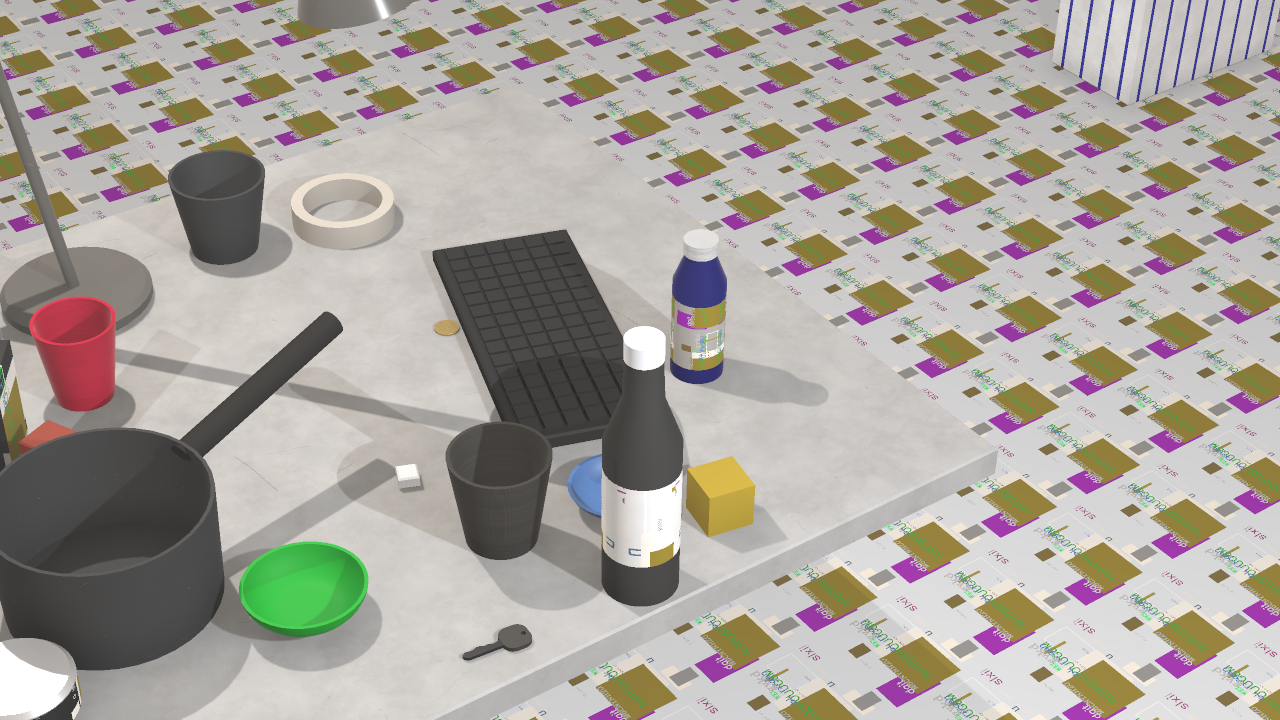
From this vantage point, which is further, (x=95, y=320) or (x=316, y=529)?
(x=95, y=320)

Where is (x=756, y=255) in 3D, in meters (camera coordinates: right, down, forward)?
(0.192, -0.173, 3.525)

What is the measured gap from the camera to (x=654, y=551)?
1.60 metres

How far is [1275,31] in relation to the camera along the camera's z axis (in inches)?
164.72

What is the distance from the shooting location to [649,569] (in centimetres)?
160.6

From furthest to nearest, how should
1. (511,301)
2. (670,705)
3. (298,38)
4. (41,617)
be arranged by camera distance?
1. (298,38)
2. (670,705)
3. (511,301)
4. (41,617)

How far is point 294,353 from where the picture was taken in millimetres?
1689

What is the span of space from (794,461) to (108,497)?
554 mm

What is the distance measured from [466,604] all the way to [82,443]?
32.1cm

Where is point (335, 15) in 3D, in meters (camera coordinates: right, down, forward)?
(-0.234, -0.265, 1.640)

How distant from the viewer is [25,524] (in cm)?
163.8

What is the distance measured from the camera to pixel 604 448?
1.56 m

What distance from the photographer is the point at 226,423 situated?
5.403 feet

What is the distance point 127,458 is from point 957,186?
2291mm

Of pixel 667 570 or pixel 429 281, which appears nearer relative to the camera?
pixel 667 570

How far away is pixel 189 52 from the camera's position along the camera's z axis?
13.309 ft

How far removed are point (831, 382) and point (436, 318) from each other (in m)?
0.36
